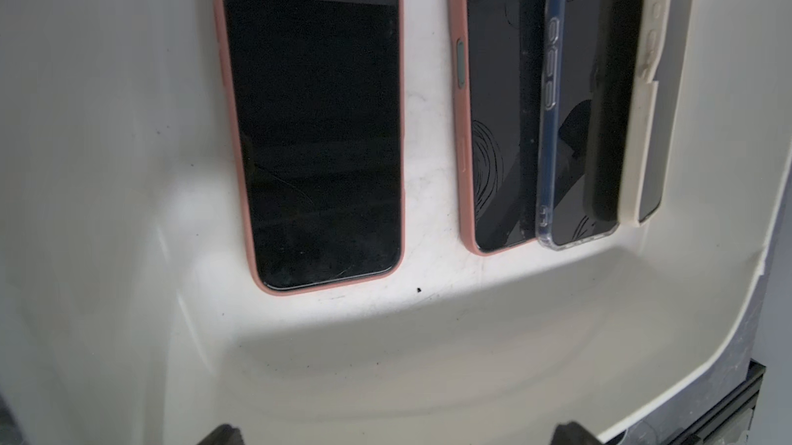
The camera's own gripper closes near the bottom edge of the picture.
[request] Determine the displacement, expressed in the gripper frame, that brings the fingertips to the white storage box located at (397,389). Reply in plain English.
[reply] It's 0.1 cm right, 5.5 cm down and 6.5 cm forward in the gripper's frame.
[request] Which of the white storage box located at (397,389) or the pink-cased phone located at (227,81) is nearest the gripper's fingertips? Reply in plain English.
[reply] closer: the white storage box
